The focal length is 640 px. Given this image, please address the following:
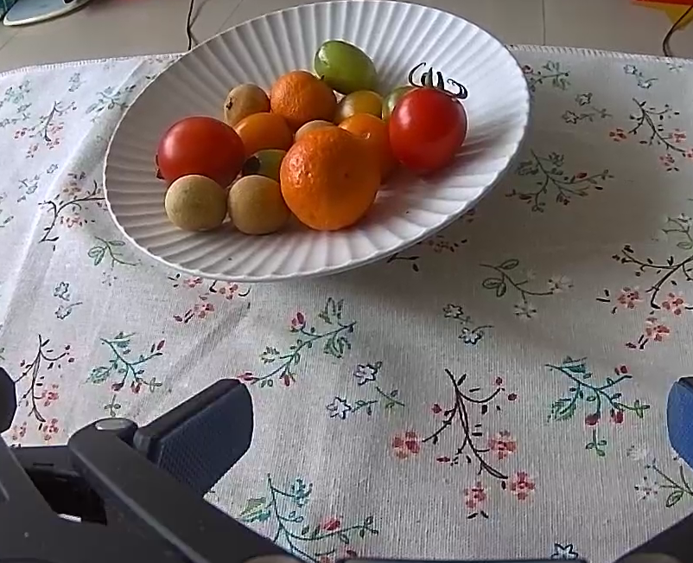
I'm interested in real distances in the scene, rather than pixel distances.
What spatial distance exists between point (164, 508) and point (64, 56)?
131.9 cm

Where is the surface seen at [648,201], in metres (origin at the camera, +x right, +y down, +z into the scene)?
(0.149, -0.039, 0.292)

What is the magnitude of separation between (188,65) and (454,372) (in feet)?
0.76

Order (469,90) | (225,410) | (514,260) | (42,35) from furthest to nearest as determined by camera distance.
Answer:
(42,35)
(469,90)
(514,260)
(225,410)

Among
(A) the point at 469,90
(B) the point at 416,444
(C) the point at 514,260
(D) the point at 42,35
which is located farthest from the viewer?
(D) the point at 42,35

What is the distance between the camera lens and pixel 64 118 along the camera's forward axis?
410mm

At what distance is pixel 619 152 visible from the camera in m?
0.32

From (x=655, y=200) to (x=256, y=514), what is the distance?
0.24 meters

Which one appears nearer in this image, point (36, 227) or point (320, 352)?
point (320, 352)

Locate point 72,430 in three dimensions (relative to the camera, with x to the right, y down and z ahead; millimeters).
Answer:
(-121, 65, 259)

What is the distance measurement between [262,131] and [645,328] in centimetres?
20.0

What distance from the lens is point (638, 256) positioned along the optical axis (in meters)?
0.27

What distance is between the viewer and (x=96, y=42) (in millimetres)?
1174

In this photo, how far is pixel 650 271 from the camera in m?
0.27

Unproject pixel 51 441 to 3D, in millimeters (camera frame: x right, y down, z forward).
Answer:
(-131, 71, 256)

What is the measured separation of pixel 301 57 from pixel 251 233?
0.443ft

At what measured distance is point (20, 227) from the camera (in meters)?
0.34

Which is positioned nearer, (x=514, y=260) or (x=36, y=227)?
(x=514, y=260)

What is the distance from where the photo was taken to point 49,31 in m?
1.26

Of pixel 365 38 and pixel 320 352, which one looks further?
pixel 365 38

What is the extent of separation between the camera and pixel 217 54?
35.7 cm

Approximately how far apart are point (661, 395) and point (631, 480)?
3.8cm

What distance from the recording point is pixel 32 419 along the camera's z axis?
0.26 m
